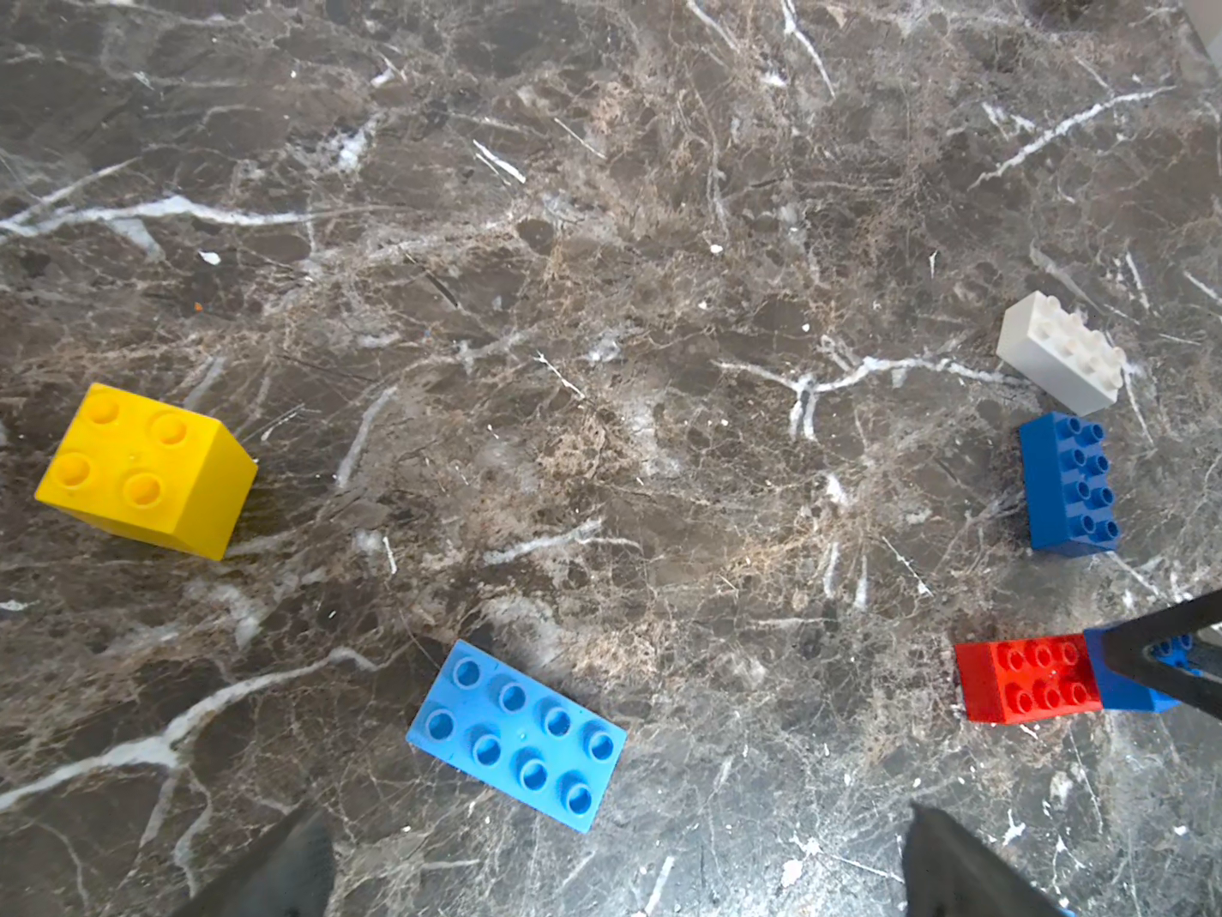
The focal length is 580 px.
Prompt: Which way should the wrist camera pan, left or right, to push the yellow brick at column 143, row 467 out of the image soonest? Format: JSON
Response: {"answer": "right"}

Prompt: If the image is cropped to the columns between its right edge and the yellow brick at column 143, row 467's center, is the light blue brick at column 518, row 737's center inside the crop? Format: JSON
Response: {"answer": "yes"}

